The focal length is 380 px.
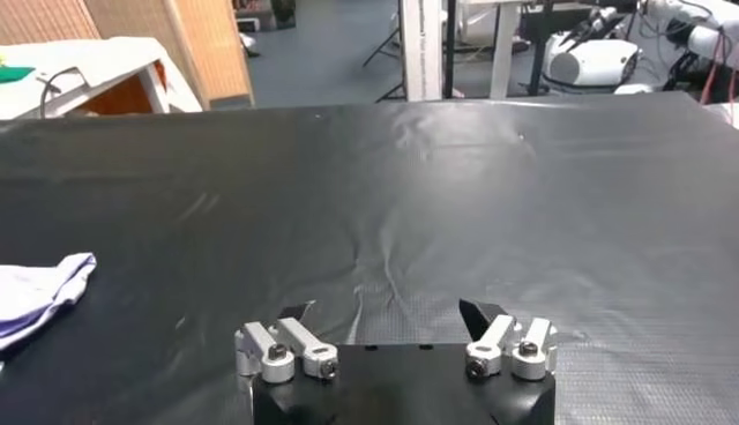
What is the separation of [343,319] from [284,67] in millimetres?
3462

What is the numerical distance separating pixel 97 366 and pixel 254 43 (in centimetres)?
441.2

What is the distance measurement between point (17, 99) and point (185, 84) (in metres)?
0.516

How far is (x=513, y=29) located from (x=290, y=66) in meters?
2.505

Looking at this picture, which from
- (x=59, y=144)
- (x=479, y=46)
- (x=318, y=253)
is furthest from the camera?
(x=479, y=46)

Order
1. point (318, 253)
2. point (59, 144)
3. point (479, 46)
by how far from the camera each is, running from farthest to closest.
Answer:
point (479, 46), point (59, 144), point (318, 253)

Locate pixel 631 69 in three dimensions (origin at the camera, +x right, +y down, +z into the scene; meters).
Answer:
(1.661, -0.950, 2.406)

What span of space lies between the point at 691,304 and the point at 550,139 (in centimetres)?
24.7

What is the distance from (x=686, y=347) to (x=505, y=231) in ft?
0.485

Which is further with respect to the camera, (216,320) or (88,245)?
(88,245)

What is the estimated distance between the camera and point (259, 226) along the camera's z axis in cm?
37.7

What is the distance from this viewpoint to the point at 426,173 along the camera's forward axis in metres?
0.425

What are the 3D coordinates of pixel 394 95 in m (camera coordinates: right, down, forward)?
(0.152, -0.826, 2.549)

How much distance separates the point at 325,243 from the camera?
13.80 inches

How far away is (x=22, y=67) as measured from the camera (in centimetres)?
88.4

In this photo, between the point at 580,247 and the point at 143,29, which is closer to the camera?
the point at 580,247

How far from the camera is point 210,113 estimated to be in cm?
60.6

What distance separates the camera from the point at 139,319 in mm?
299

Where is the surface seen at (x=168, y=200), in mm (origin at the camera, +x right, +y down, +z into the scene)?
(-231, -20, 428)

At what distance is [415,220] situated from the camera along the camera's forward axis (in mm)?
365

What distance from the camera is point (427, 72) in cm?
122.0

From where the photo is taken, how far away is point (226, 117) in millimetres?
589

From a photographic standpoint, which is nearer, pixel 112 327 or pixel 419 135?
pixel 112 327
